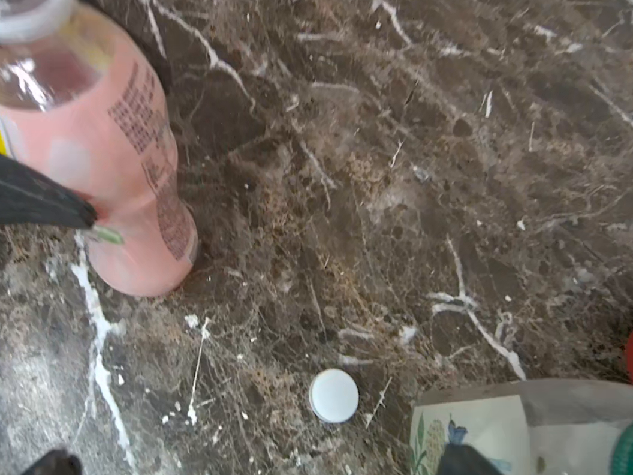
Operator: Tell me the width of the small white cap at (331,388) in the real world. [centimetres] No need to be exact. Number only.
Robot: 3
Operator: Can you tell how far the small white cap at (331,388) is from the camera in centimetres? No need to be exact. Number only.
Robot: 25
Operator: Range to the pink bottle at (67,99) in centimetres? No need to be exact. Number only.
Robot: 13
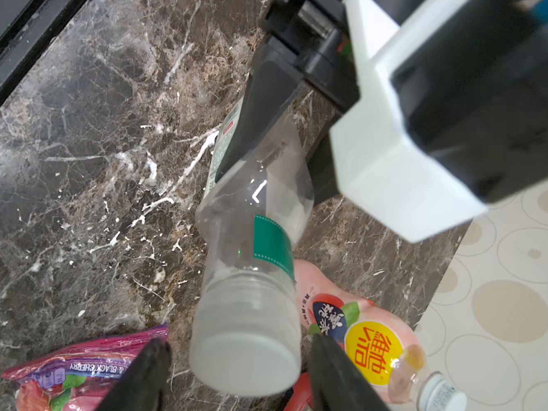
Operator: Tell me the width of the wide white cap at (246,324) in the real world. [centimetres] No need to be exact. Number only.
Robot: 4
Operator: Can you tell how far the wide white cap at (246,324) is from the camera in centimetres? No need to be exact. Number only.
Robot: 9
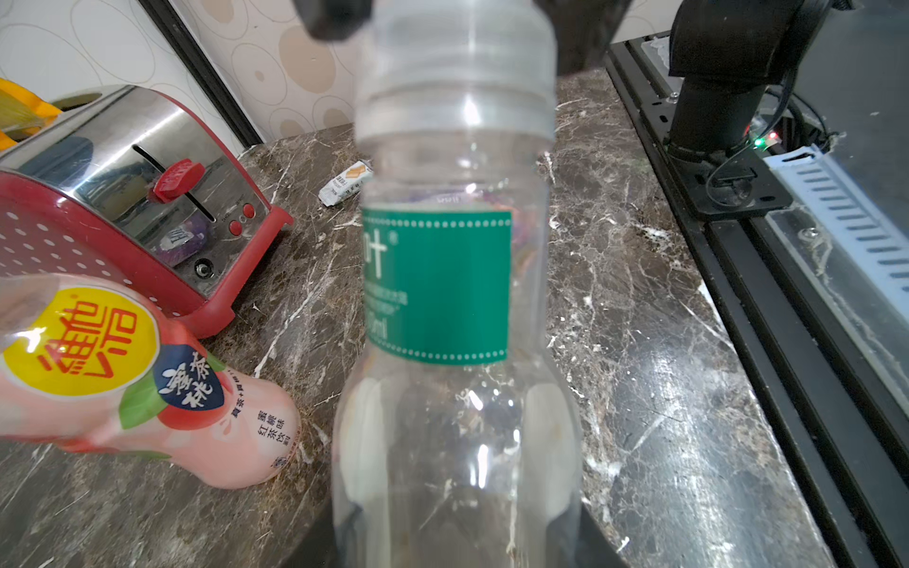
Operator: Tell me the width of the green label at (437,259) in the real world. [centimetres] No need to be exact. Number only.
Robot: 3
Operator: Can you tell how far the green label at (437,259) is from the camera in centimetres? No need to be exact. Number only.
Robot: 6
